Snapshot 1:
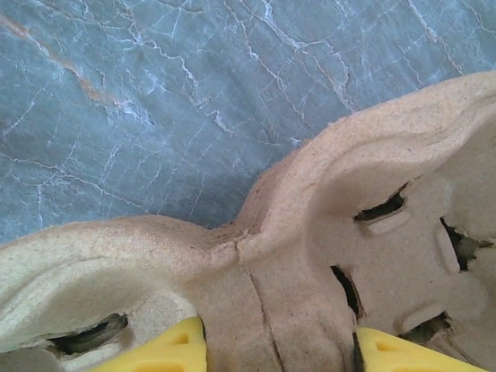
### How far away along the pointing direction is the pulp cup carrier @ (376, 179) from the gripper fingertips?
0.020 m

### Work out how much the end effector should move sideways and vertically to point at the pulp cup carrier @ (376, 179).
Right 0.023 m; up 0.039 m

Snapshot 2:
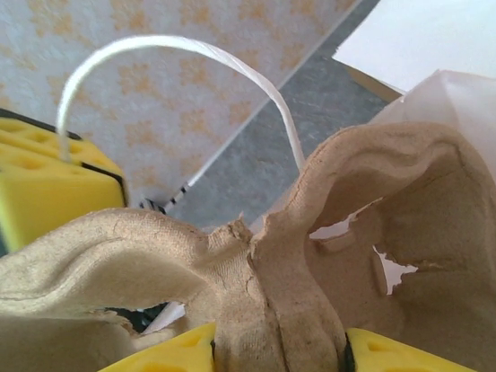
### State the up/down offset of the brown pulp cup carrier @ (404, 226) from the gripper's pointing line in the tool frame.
Up 0.007 m

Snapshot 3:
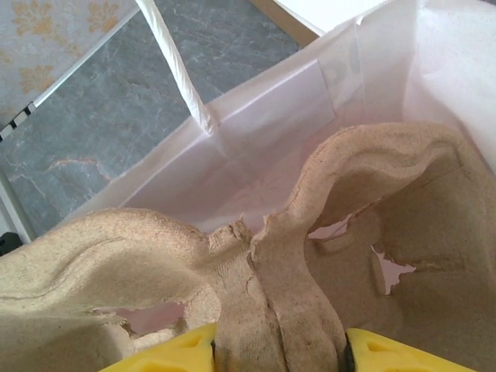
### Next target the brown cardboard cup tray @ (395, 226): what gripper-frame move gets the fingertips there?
Right 0.042 m; up 0.006 m; forward 0.057 m

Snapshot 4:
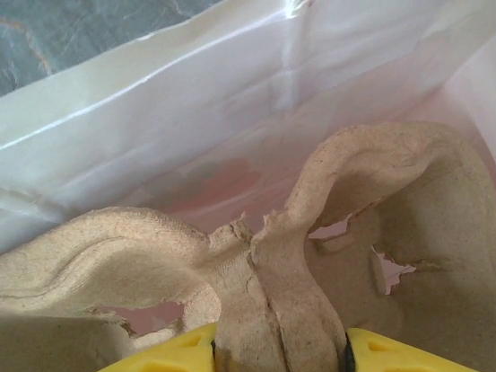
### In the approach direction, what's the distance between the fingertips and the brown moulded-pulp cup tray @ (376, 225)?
0.058 m

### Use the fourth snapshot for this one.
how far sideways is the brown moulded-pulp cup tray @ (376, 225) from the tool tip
Right 0.035 m

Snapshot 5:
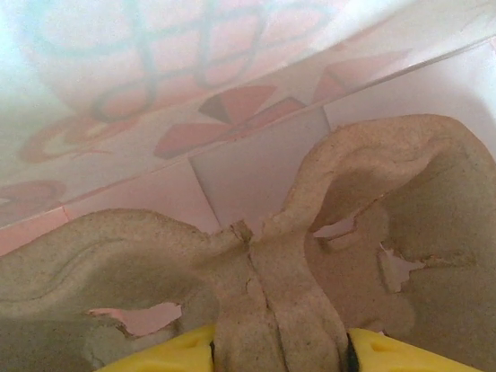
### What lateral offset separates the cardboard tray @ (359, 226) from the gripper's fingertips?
Right 0.026 m

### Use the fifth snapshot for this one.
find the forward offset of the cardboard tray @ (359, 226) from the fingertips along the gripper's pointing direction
0.051 m

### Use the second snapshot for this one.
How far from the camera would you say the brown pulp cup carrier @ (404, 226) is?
0.139 m

